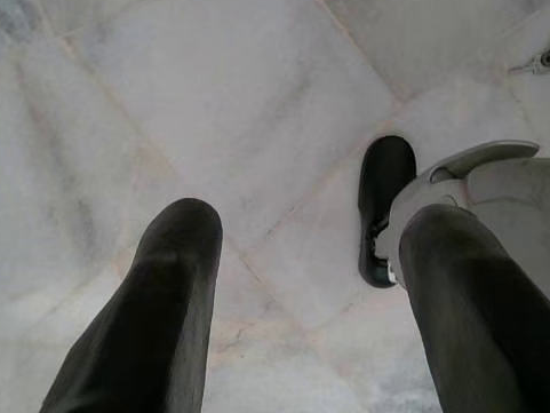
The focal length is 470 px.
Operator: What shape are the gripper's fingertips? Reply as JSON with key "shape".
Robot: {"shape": "rounded"}
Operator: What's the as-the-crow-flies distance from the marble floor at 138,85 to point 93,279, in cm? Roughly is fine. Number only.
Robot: 28
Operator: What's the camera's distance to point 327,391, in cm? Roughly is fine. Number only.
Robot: 66
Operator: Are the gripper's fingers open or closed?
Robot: Open, spread wide apart
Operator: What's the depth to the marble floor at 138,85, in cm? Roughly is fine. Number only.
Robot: 63
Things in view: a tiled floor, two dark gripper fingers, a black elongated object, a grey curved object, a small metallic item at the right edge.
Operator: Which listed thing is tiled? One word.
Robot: Floor
